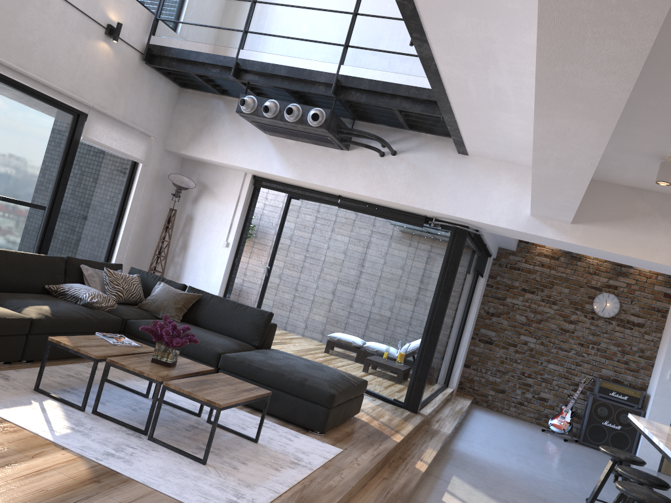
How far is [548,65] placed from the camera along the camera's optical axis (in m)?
2.21

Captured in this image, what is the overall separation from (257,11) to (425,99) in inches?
77.6

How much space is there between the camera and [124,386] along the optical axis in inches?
165

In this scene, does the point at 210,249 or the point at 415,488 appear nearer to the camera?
the point at 415,488

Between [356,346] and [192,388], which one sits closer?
[192,388]

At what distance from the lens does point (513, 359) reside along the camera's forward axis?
8780 millimetres

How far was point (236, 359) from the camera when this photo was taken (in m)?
4.66

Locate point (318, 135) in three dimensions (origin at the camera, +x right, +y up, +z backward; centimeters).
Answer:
(-17, 123, -572)

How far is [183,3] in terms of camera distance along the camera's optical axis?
602 cm

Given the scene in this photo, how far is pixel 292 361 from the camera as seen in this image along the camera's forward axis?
197 inches

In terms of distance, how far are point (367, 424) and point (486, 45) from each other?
329cm

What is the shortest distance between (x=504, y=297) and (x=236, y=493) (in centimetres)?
672

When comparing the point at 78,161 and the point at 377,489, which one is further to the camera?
the point at 78,161

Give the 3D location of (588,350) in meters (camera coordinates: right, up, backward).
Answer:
(3.68, -1.31, -8.47)

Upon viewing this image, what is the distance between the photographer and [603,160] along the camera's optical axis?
468 centimetres

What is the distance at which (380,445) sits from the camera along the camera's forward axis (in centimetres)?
459

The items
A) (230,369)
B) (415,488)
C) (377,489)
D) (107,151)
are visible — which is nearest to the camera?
(377,489)

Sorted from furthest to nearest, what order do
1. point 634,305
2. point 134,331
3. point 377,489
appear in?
point 634,305 → point 134,331 → point 377,489

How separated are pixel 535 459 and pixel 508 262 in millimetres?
3344

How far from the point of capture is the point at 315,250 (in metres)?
7.25

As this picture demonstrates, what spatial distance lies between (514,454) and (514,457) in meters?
0.15

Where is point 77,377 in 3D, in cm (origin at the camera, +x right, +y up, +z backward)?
(-184, -84, -415)

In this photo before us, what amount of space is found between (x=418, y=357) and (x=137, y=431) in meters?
3.45
